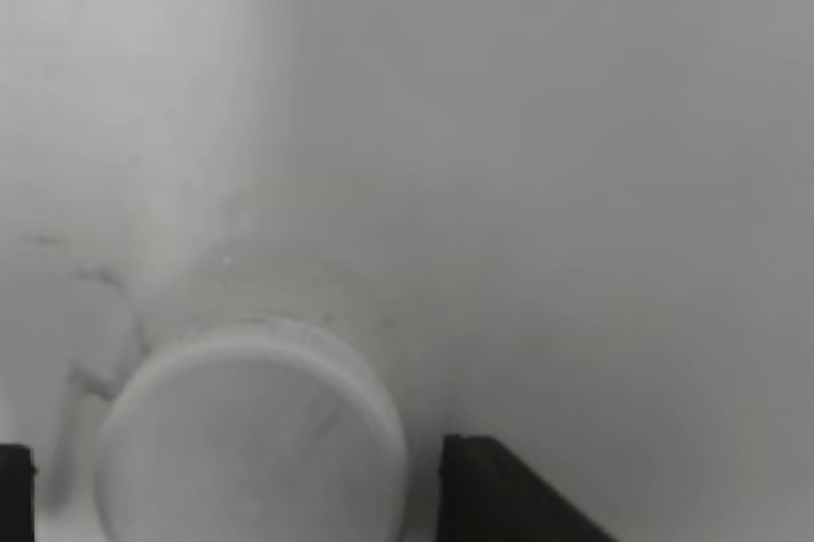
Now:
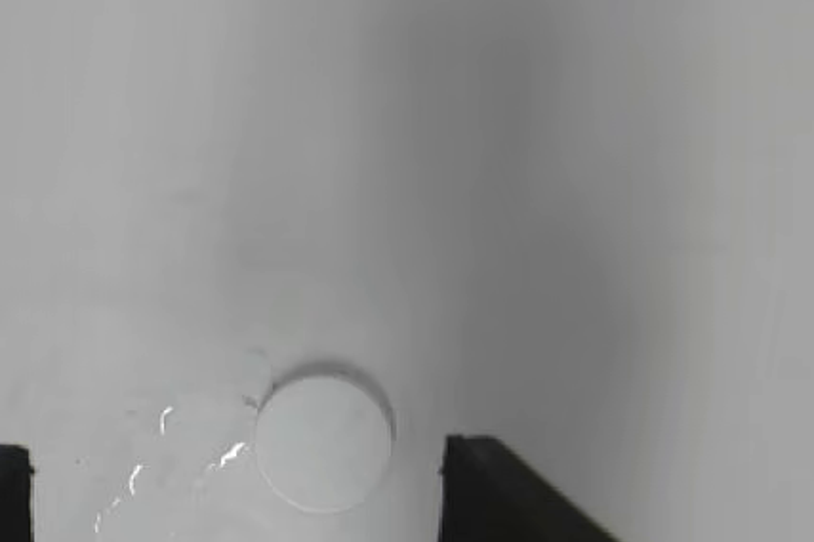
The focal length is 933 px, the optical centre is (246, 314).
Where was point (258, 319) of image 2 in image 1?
[92, 207]
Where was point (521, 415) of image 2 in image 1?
[691, 387]
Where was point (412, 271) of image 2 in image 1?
[439, 73]
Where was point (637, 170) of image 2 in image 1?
out of view
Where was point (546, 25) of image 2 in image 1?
out of view
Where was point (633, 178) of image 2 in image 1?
out of view
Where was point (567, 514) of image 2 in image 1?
on the gripper
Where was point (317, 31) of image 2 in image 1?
out of view
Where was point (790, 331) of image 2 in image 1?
out of view
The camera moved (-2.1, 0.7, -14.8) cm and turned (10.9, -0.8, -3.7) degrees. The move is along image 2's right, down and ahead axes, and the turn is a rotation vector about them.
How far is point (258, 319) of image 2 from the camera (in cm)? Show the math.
In image 1: (92, 207)
Lens distortion: small
Corrected for the turn = (92, 207) rotated by (-10.9, 0.8, 3.7) degrees = (108, 376)
Parallax in x = 108 - 258 = -150 px
Pixels from centre = 108 - 246 = -138 px
Depth = (focal length × move right - pixels from centre × move ahead) / parallax = (933 × (-2.1) - (-138) × (-14.8)) / (-150) = (-1959.3 - 2042.4) / (-150) = -4001.7 / (-150) = 26.7 cm
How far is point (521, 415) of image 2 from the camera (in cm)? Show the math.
In image 1: (691, 387)
Lens distortion: small
Corrected for the turn = (691, 387) rotated by (-10.9, 0.8, 3.7) degrees = (712, 602)
Parallax in x = 712 - 521 = 191 px
Pixels from centre = 712 - 246 = 466 px
Depth = (focal length × move right - pixels from centre × move ahead) / parallax = (933 × (-2.1) - 466 × (-14.8)) / 191 = (-1959.3 - (-6896.8)) / 191 = 4937.5 / 191 = 25.9 cm
